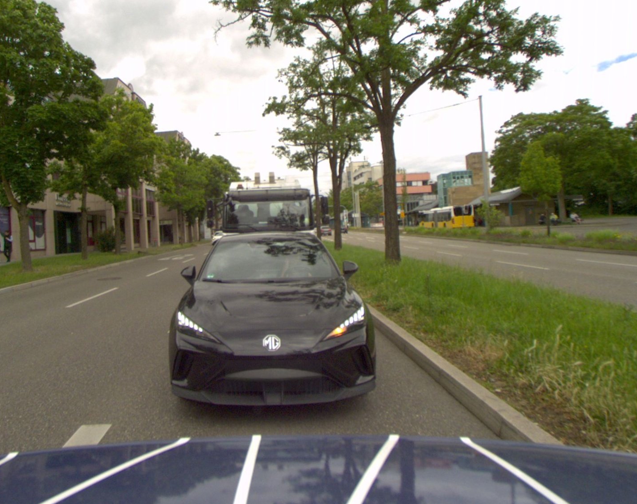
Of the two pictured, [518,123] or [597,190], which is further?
[597,190]

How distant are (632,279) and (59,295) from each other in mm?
15635

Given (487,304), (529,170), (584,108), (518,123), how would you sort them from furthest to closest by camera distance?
(518,123), (584,108), (529,170), (487,304)

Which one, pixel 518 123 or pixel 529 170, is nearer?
pixel 529 170

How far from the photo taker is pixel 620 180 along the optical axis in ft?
211

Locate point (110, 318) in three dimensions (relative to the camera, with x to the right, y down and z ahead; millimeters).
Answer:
(-4243, 1351, 7713)

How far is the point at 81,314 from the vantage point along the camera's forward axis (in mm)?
8138

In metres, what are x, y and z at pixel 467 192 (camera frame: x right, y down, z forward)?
(23.00, -9.75, 69.32)

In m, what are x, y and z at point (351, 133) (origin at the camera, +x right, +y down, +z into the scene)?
(1.19, -4.97, 17.13)

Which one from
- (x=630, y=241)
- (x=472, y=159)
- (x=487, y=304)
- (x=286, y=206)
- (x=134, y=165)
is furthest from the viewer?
(x=472, y=159)

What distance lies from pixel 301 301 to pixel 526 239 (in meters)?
25.7

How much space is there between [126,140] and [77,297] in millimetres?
13151

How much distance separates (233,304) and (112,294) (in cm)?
873

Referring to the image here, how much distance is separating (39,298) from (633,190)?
80.4 metres

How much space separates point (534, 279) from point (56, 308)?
1240 cm

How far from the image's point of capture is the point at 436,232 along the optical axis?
40629 mm

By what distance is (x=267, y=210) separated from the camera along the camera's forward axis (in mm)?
10618

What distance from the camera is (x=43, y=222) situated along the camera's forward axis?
2719 cm

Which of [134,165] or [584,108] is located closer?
[134,165]

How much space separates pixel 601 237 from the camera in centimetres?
2122

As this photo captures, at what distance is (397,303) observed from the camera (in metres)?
7.58

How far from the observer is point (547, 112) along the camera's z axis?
46928mm

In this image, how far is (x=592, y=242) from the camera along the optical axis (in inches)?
843
